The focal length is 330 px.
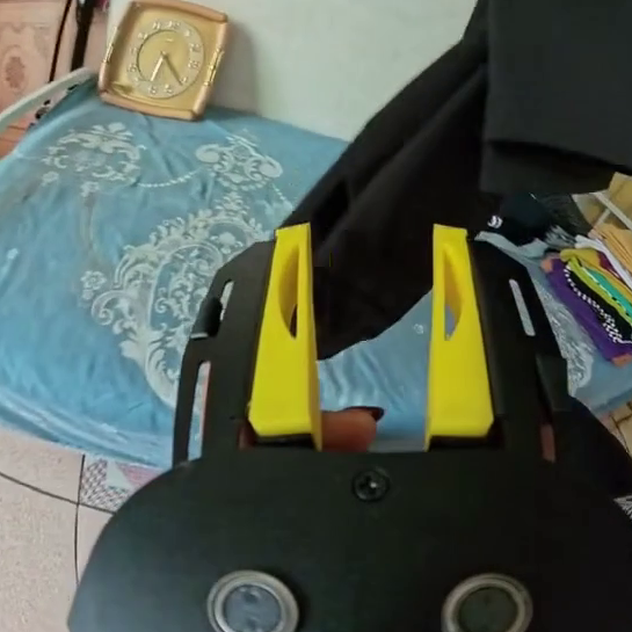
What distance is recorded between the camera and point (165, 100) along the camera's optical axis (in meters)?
0.856

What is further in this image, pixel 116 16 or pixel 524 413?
pixel 116 16

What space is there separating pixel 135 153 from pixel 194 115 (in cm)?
28.0

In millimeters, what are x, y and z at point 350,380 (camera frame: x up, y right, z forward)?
(-105, 54, 526)

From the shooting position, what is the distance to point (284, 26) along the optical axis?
79.3cm

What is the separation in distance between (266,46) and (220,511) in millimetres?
1230

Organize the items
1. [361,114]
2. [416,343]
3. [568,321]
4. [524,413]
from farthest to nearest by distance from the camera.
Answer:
1. [361,114]
2. [568,321]
3. [416,343]
4. [524,413]

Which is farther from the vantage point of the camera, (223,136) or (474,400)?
(223,136)

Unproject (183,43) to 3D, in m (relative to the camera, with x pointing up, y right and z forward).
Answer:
(0.832, -0.478, 0.768)

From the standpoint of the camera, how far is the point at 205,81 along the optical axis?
33.09 inches

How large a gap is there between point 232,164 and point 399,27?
2.476 feet

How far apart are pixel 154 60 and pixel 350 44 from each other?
0.680 m

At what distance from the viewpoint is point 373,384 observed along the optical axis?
20.96 inches

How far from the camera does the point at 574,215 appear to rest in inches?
39.02

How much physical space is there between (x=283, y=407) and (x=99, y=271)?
580 millimetres

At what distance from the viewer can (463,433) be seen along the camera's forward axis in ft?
0.212

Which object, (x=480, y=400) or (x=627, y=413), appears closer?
(x=480, y=400)

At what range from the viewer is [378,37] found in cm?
82.1

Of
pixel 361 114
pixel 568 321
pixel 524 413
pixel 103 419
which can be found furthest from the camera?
pixel 361 114

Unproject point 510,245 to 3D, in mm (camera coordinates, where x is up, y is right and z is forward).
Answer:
(221, 669, 969)

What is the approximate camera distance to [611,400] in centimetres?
79.6

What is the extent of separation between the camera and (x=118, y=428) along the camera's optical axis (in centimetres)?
41.3

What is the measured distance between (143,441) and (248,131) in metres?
0.941
